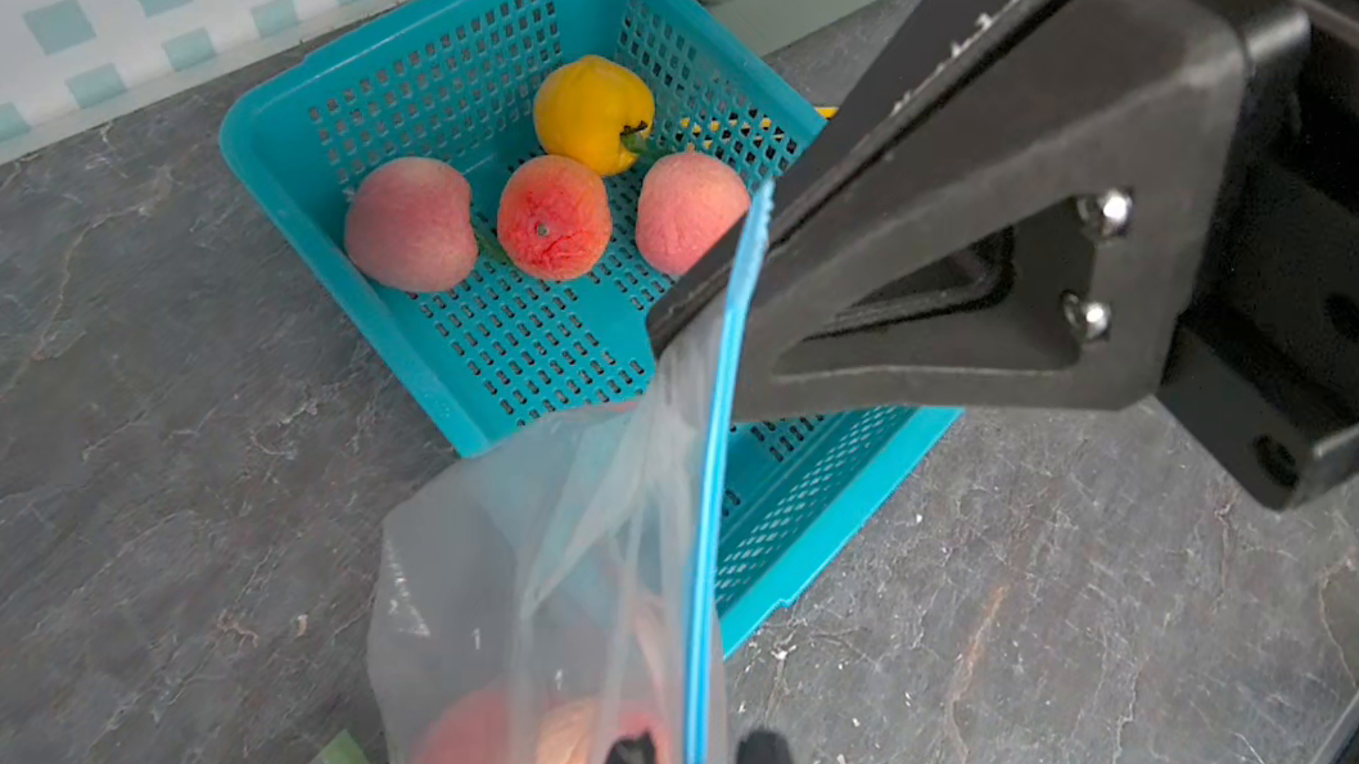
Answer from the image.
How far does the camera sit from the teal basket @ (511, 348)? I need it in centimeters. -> around 50.8 cm
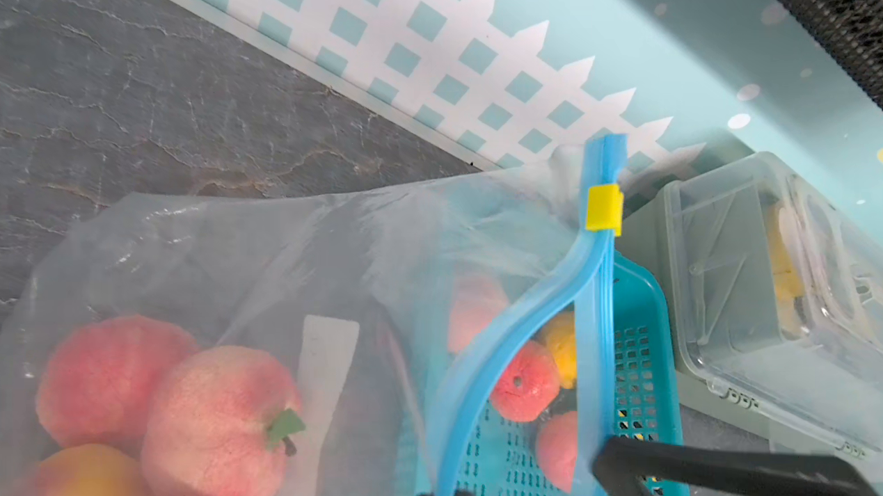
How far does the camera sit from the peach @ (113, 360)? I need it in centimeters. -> around 25.1 cm
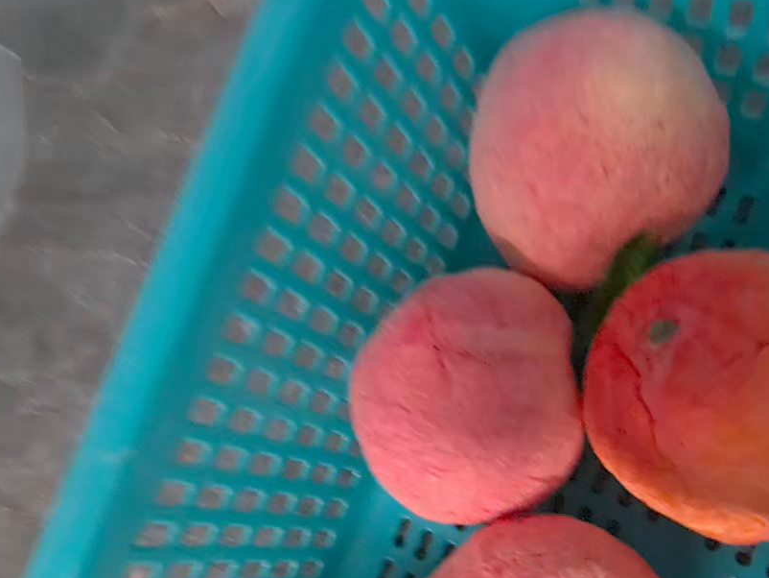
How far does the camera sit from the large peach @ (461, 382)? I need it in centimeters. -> around 16.1 cm
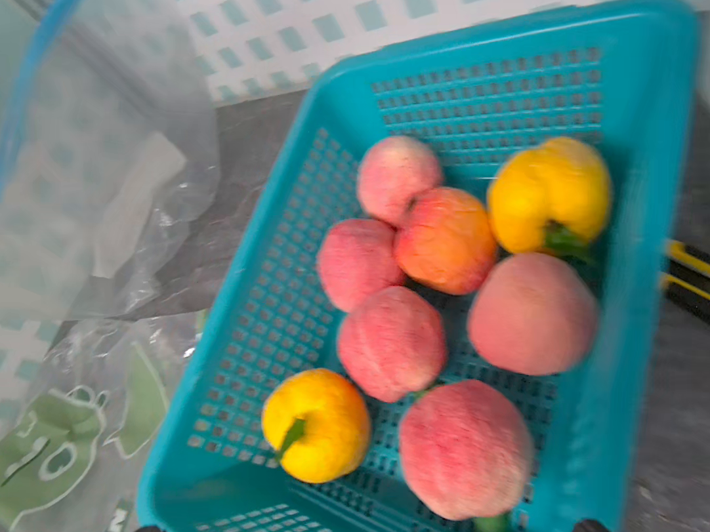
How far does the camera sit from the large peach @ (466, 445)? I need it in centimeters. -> around 23.1 cm
